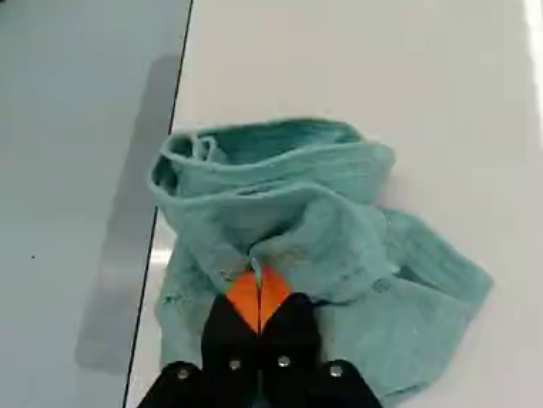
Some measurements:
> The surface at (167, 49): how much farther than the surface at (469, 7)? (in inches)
around 42.4 in
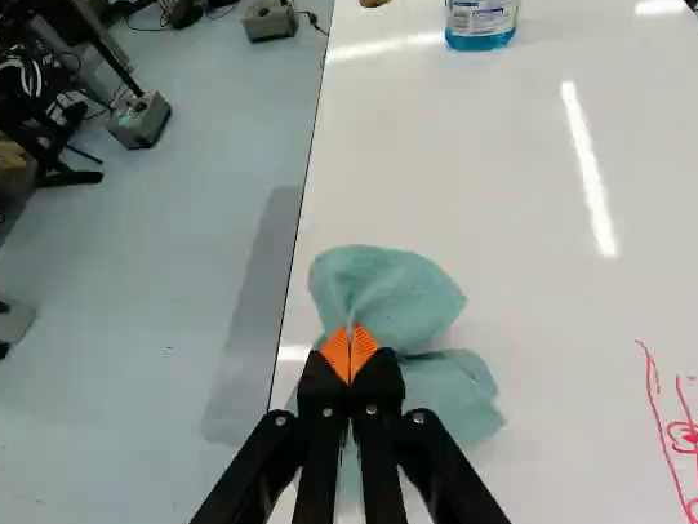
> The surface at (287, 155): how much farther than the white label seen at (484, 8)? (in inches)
around 46.2 in
